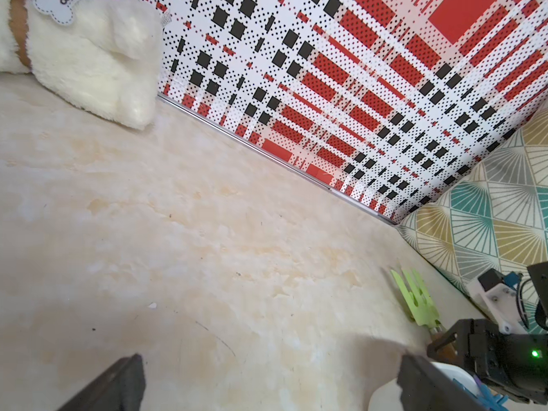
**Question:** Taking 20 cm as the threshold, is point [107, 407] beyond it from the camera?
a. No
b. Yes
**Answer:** a. No

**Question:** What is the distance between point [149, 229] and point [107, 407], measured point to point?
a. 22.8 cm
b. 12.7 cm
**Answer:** a. 22.8 cm

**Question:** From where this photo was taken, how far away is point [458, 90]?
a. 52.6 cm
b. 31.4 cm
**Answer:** a. 52.6 cm

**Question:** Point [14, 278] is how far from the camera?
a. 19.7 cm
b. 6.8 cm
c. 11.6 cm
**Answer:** a. 19.7 cm

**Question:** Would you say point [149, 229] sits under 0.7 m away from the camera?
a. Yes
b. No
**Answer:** a. Yes

